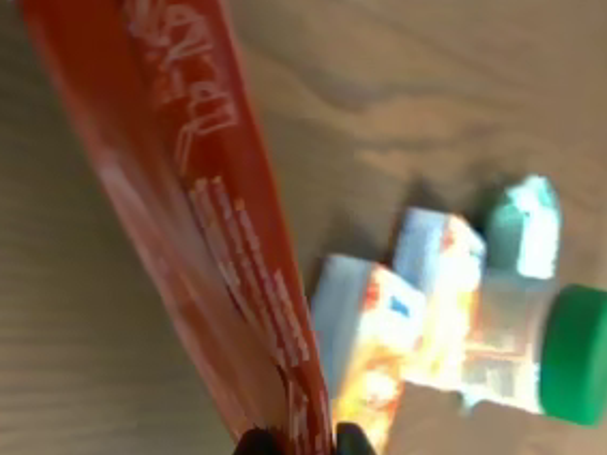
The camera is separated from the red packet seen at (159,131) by 7.5 cm.
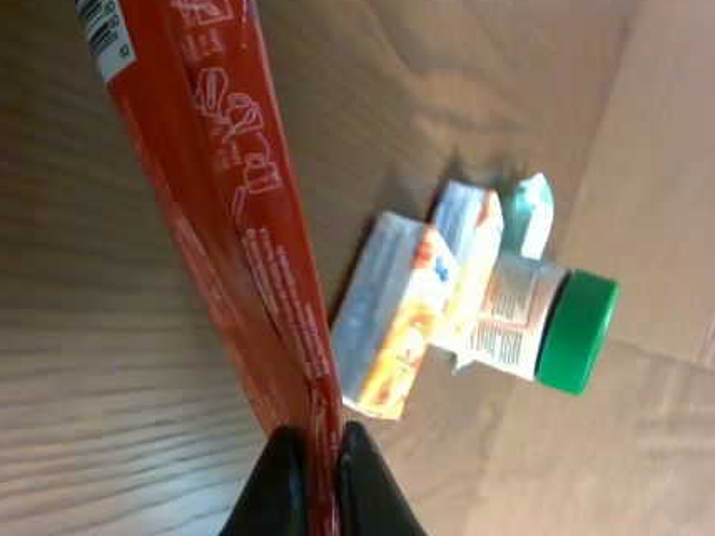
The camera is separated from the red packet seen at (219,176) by 7.2 cm.
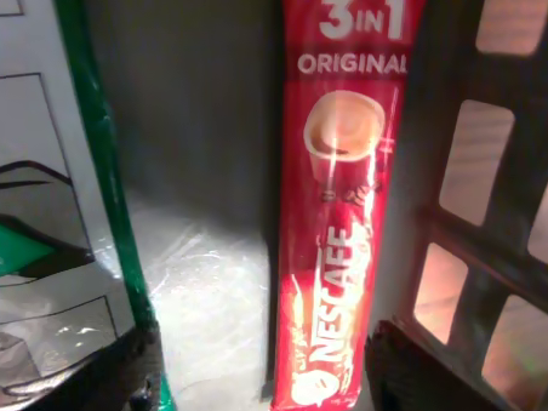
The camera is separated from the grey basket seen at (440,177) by 9.9 cm.
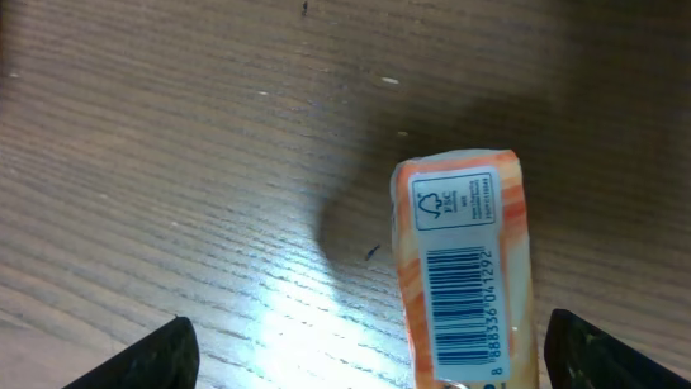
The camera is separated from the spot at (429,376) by 8.8 cm.
